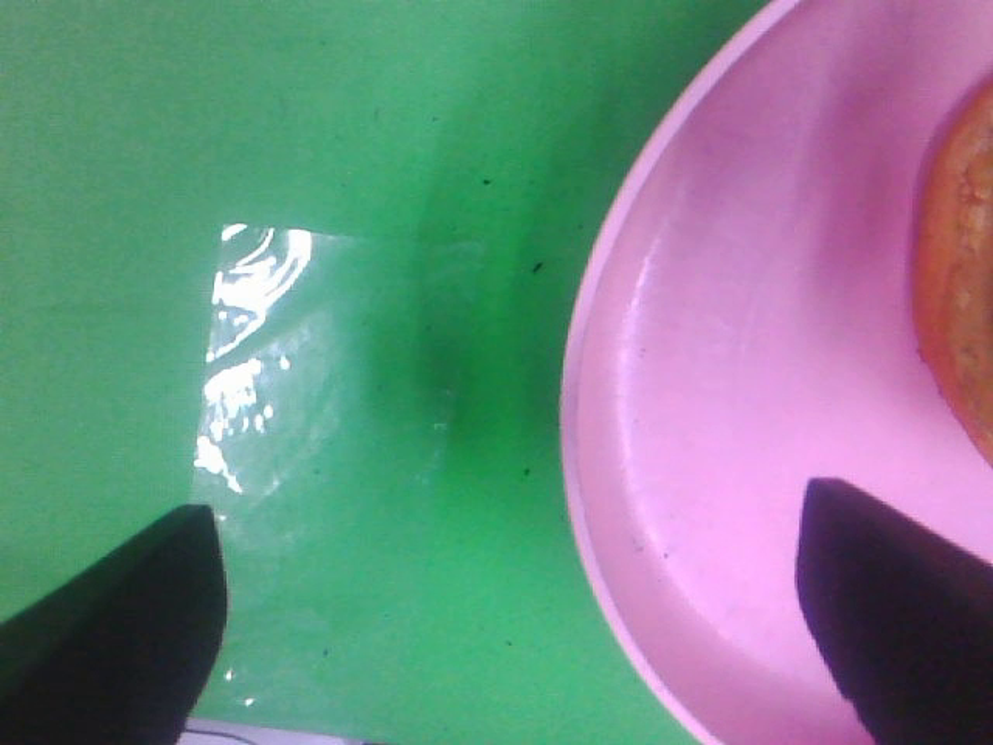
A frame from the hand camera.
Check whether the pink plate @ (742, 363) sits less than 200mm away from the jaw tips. yes
